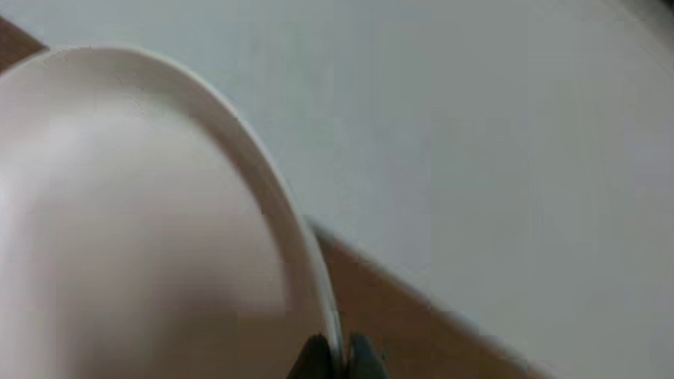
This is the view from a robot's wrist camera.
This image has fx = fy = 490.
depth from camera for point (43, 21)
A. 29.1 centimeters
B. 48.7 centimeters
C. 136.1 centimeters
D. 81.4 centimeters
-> B
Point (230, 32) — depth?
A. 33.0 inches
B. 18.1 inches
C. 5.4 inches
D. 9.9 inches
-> B
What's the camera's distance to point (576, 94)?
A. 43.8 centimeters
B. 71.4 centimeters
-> A
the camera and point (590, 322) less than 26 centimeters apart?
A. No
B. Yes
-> A
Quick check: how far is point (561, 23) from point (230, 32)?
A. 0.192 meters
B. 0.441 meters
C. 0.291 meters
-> C
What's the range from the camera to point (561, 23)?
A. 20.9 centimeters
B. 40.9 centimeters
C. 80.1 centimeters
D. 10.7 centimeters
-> B
